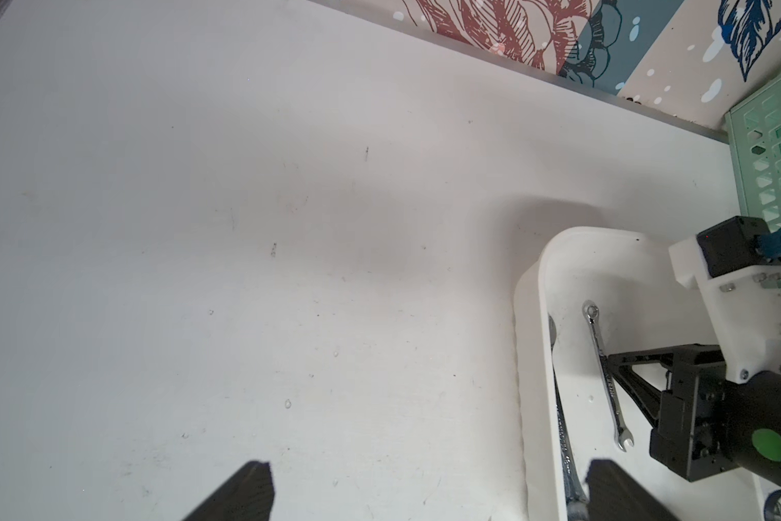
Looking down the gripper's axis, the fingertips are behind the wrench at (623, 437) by 6 in.
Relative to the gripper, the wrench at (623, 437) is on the right.
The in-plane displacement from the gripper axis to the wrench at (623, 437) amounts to 7 in right and 7 in down.
